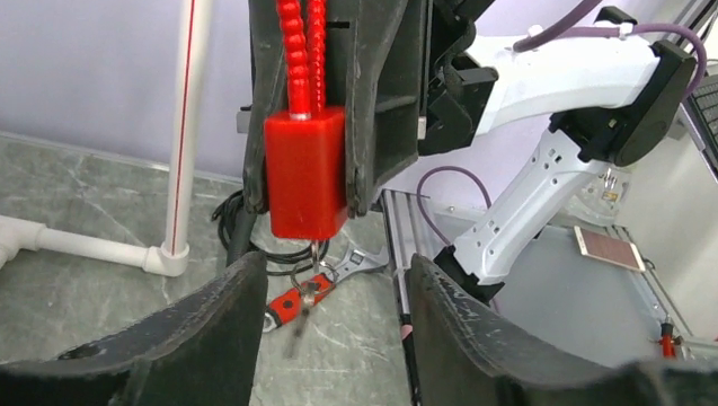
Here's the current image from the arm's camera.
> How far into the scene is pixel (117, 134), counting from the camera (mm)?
780
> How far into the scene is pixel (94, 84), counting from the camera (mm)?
719
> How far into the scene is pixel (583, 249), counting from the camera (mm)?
953
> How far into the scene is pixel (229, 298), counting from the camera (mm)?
104
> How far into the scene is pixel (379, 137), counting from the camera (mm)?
175
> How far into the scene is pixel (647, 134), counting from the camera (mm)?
445
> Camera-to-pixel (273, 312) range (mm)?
620
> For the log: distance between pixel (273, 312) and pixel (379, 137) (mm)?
489
